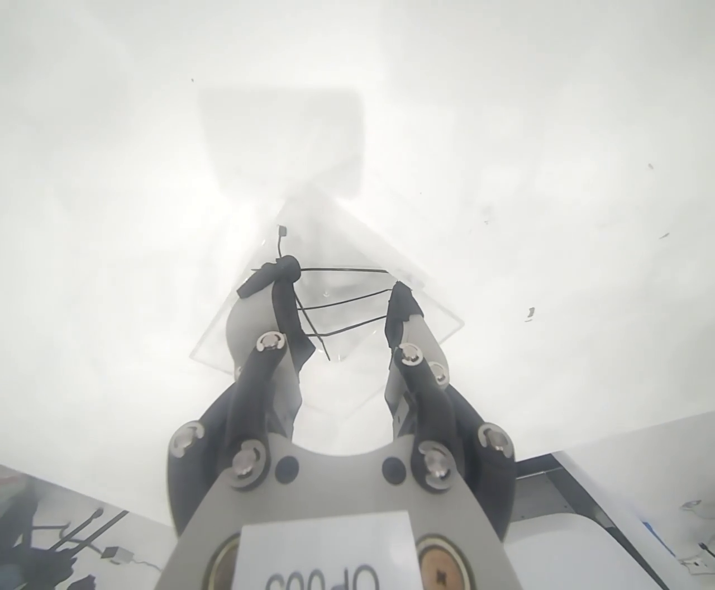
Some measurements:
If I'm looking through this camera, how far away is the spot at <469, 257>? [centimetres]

14.4

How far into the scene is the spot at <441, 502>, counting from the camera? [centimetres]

5.5

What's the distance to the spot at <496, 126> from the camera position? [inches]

4.4

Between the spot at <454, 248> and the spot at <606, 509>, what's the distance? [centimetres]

43.5

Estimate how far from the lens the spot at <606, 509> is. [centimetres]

31.2

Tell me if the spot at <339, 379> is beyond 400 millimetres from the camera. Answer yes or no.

no

